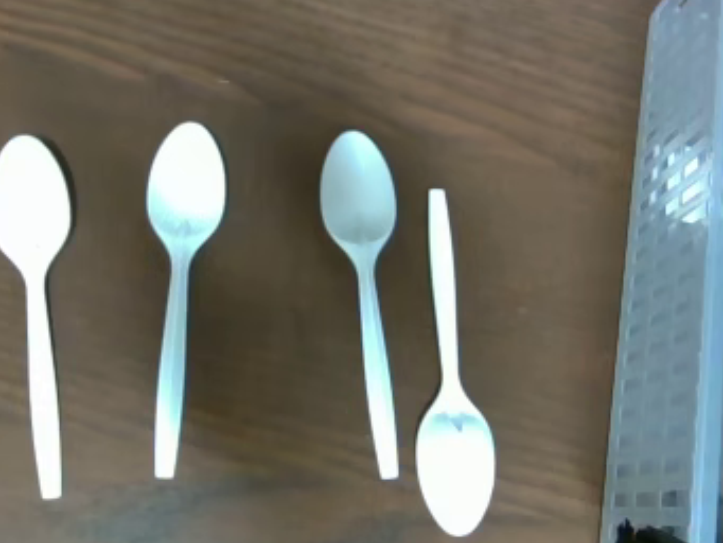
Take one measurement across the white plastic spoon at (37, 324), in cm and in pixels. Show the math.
Real size ≈ 17.1 cm
Edge pixels: (22, 136), (52, 497)
Size in the image = √((52 - 22)² + (497 - 136)²) = 362 px
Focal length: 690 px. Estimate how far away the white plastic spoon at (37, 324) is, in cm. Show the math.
Distance from the camera = focal length · real size / size in the image = 690 · 17.1 / 362 = 32.6 cm
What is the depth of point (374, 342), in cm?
33.0
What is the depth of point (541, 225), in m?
0.355
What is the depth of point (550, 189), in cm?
36.1
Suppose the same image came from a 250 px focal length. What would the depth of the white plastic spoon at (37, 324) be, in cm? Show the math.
Distance from the camera = focal length · real size / size in the image = 250 · 17.1 / 362 = 11.8 cm
